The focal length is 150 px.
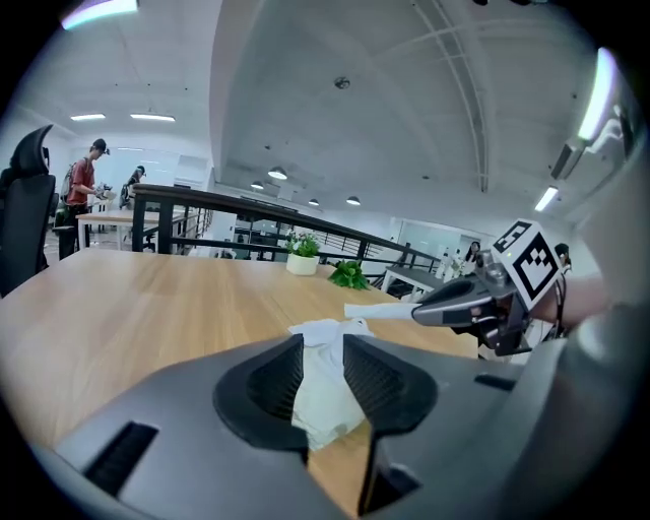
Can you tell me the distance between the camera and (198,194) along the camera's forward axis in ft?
1.78

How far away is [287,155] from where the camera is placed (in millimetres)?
4102

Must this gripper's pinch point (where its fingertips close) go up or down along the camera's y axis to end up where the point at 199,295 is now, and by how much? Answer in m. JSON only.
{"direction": "down", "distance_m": 0.027}

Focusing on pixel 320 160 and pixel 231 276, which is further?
pixel 320 160

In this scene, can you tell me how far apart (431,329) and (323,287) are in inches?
15.08

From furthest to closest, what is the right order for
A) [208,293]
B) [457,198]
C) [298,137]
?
1. [457,198]
2. [298,137]
3. [208,293]

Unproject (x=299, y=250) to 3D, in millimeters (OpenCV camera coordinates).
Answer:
(-100, -39, 599)

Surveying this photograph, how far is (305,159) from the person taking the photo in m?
4.29

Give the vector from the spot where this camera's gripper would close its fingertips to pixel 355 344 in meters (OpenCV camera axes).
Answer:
(0.011, -0.003, -0.025)

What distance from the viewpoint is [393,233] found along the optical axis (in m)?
6.29

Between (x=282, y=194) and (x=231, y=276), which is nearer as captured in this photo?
(x=231, y=276)

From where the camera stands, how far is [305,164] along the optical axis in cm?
452.0

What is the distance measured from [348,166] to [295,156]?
1682 mm

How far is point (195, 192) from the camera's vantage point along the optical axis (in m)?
0.54

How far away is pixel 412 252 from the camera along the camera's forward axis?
2205mm

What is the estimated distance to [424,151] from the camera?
2.84 meters

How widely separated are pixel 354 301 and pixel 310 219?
61.3 cm

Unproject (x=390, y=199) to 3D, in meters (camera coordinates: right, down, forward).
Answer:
(2.622, -2.421, 5.620)

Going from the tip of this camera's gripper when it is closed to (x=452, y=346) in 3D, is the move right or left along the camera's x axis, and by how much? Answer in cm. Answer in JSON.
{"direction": "right", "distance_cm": 33.8}

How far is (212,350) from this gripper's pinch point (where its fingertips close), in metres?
0.20

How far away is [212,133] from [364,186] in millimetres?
5018

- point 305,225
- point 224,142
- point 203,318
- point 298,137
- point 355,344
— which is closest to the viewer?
point 355,344

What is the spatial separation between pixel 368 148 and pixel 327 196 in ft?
10.64

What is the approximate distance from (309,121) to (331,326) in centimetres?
395.4

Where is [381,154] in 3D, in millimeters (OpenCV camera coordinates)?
(1493, -2779, 3452)

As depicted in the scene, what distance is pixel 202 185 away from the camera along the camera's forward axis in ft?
11.60
